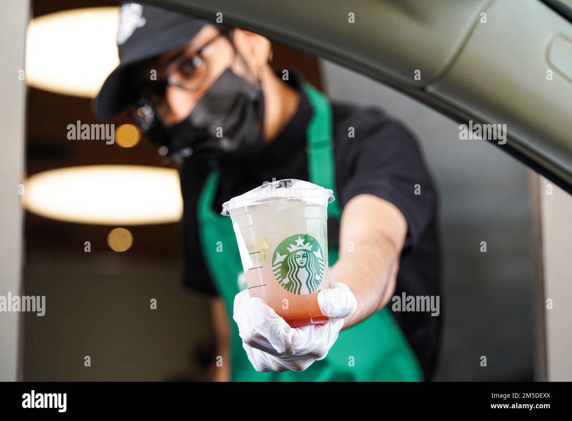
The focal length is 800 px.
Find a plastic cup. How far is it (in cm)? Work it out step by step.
Location: (285, 246)
Endpoints: (272, 182), (298, 325)
Apparent size = √((298 - 272)² + (325 - 182)²) = 145 px
True size ≈ 12.8 cm
Depth = focal length × true size / apparent size = 800 × 12.8 / 145 = 70.6 cm
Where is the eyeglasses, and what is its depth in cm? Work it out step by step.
Location: (183, 72)
Endpoints: (142, 97), (229, 39)
Apparent size = √((229 - 142)² + (97 - 39)²) = 105 px
True size ≈ 14.2 cm
Depth = focal length × true size / apparent size = 800 × 14.2 / 105 = 108.2 cm
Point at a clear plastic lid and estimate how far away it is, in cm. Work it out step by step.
Location: (280, 194)
Endpoints: (222, 204), (330, 190)
Apparent size = √((330 - 222)² + (204 - 190)²) = 109 px
True size ≈ 9.7 cm
Depth = focal length × true size / apparent size = 800 × 9.7 / 109 = 71.2 cm
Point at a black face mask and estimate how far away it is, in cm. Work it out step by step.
Location: (224, 121)
Endpoints: (179, 146), (262, 93)
Apparent size = √((262 - 179)² + (146 - 93)²) = 98 px
True size ≈ 13.2 cm
Depth = focal length × true size / apparent size = 800 × 13.2 / 98 = 107.8 cm
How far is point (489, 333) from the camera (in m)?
1.406
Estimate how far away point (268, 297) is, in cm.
70.1
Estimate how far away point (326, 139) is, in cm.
121.5
